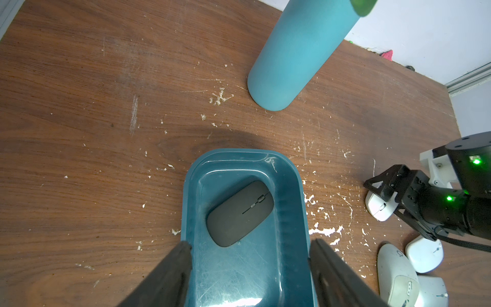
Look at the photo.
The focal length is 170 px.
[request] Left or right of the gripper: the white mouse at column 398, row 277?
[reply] right
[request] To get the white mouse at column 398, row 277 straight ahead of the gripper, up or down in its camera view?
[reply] down
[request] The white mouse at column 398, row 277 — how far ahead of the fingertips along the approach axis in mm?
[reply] ~117 millimetres
